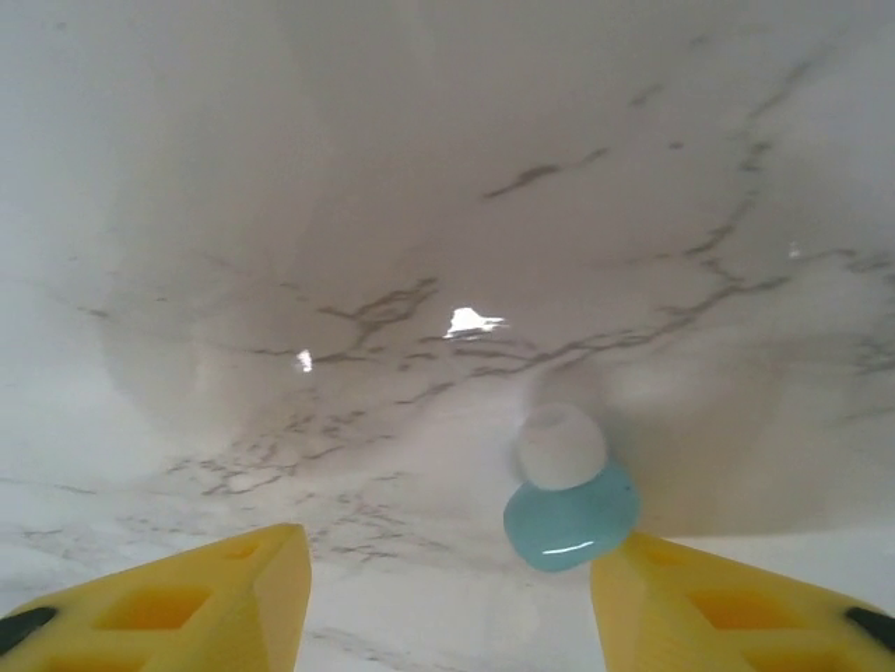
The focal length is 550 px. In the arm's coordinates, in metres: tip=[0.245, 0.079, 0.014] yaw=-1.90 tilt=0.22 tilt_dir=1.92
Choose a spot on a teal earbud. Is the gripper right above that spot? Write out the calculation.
Teal earbud: pixel (567, 511)
Spot straight below the gripper: (457, 511)
Offset right in the picture ≈ 0.018 m
Offset up in the picture ≈ 0.012 m
Picture right, in the arm's axes = (cos(yaw), sin(yaw)) = (cos(-1.90), sin(-1.90)) = (-0.323, -0.946)
Picture up, in the arm's axes = (-sin(yaw), cos(yaw)) = (0.946, -0.323)
Move = offset right * picture right + offset up * picture up = 0.018 * (-0.323, -0.946) + 0.012 * (0.946, -0.323) = (0.006, -0.021) m
Goal = tip + move = (0.245, 0.079) + (0.006, -0.021) = (0.251, 0.058) m
Distance to move = sqrt(0.006^2 + (-0.021)^2) = 0.022 m
Lined up (within 0.02 m)? 0.022 >= 0.02, so no
